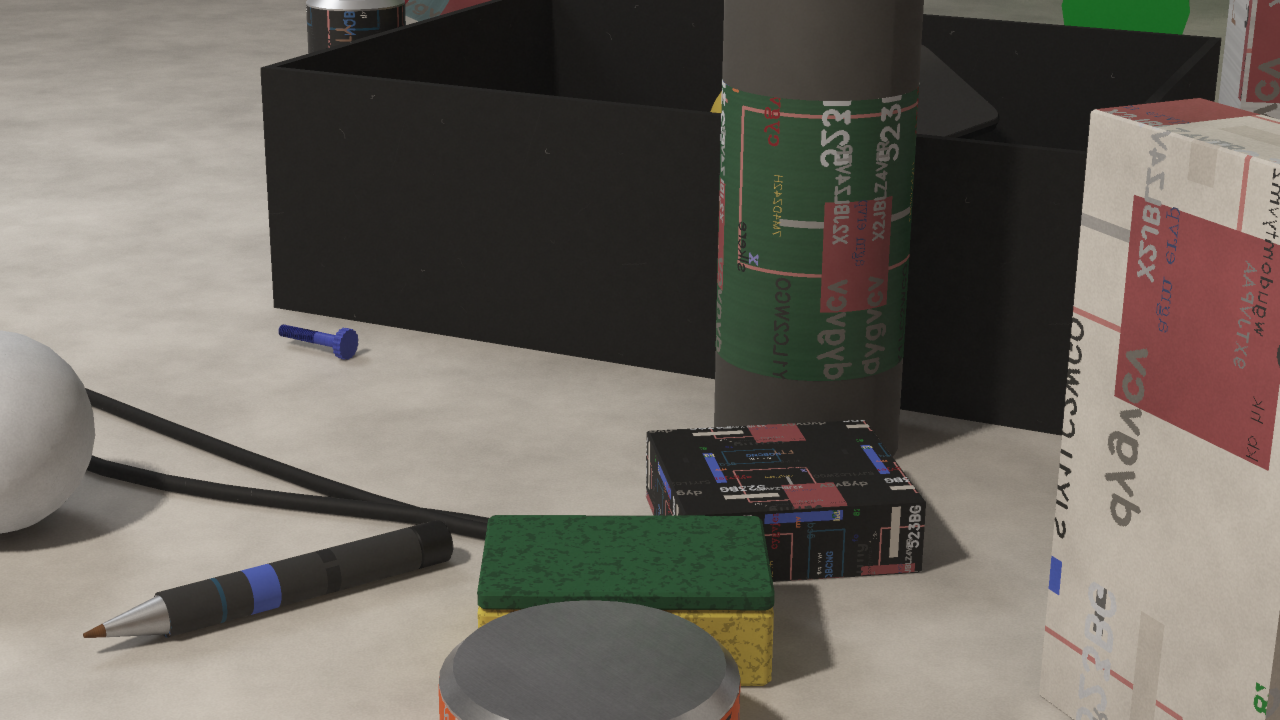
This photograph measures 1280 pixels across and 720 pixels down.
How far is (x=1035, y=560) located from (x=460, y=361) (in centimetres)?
30.5

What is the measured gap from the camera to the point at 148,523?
0.714 m

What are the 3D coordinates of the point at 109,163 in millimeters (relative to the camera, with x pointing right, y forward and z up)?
(-340, 1235, 126)

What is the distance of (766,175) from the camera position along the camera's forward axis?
0.728m

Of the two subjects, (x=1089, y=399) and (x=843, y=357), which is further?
(x=843, y=357)

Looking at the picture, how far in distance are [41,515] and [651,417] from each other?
25.6cm

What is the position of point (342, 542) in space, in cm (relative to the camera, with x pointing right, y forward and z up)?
(-10.8, 70.0, -6.6)

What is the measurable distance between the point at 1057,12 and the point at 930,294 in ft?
3.621

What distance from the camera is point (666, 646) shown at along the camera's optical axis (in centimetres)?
55.3

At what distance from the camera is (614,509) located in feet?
2.394

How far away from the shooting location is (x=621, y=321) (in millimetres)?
877

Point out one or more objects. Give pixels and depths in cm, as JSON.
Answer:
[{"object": "box", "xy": [796, 493], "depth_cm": 67.5}, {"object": "marker", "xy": [282, 582], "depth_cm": 64.3}]

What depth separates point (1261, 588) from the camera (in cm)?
50.3

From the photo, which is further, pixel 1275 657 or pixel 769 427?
pixel 769 427

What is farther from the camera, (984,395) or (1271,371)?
(984,395)

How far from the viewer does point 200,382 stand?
856 mm

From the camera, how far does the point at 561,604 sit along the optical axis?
0.577 meters

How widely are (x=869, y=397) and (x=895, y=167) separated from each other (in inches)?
3.61
